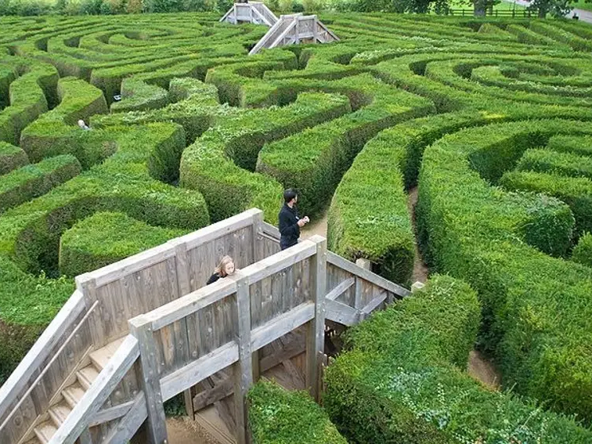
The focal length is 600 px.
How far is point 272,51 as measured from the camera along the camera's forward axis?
94.1 feet

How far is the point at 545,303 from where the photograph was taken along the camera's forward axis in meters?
9.98

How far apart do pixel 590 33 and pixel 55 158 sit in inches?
1105

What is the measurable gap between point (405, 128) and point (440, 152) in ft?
7.53

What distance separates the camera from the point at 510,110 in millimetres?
19334

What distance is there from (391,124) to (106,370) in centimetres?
1370

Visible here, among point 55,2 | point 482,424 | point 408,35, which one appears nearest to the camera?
point 482,424

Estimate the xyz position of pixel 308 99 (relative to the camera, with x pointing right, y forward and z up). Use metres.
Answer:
(0.44, 20.80, 4.28)

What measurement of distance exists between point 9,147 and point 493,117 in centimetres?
1452

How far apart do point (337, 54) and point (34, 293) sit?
2025 cm

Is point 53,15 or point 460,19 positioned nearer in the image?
point 460,19

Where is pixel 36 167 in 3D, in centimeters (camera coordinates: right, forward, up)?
(-693, 1555, 146)

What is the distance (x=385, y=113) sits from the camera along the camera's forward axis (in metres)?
19.2

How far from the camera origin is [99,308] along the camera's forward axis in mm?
8559

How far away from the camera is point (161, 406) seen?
8418 millimetres

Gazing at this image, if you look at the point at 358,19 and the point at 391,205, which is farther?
the point at 358,19

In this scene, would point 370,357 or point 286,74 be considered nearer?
point 370,357

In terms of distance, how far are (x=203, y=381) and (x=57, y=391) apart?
129 inches

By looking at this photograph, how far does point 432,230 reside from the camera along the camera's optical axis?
13.5 m

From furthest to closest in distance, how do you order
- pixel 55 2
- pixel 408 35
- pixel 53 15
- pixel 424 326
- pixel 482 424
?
pixel 55 2 → pixel 53 15 → pixel 408 35 → pixel 424 326 → pixel 482 424

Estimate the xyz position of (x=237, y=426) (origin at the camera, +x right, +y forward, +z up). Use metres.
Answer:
(-0.95, 9.59, -3.30)

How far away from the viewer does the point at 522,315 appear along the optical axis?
32.3ft

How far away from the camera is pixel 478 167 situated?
16080mm
